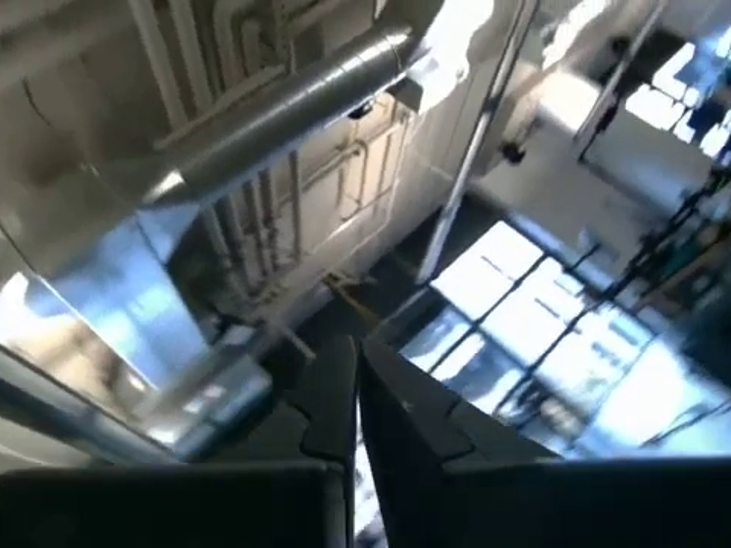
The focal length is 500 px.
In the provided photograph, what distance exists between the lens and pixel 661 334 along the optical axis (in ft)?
13.31

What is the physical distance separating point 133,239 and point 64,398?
2.458ft

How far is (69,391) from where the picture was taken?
205.3 cm

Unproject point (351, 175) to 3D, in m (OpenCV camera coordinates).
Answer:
(-0.116, -0.729, 3.697)

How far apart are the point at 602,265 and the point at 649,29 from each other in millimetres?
2116

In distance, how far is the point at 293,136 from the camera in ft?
7.60

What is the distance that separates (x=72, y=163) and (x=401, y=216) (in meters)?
3.22

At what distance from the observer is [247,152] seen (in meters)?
2.17

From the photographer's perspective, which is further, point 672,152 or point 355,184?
point 672,152

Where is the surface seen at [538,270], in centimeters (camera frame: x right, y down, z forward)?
(154.7, -3.4, 464.6)

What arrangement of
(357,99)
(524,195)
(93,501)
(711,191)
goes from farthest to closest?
1. (524,195)
2. (711,191)
3. (357,99)
4. (93,501)

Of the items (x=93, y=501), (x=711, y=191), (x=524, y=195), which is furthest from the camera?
(x=524, y=195)

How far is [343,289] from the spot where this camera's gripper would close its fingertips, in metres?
4.81

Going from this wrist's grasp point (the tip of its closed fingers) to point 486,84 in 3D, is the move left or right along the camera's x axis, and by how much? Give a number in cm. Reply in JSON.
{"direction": "right", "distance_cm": 95.2}

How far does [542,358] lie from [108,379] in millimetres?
3451

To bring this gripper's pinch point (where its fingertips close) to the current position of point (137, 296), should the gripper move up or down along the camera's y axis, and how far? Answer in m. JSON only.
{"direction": "down", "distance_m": 0.088}

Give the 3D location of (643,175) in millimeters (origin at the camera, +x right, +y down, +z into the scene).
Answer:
(2311, -822, 4356)

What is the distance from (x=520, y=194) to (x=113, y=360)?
3813mm

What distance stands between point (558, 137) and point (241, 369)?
3.63 m

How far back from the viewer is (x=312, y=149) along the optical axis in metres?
3.19

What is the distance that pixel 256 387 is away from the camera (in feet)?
14.36

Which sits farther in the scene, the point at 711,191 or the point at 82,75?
the point at 711,191

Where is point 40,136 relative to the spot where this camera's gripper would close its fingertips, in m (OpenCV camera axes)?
(-1.224, -0.537, 1.642)

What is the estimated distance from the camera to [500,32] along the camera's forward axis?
11.691 feet

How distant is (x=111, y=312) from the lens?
7.349ft

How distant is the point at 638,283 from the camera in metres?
4.22

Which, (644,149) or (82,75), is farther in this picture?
(644,149)
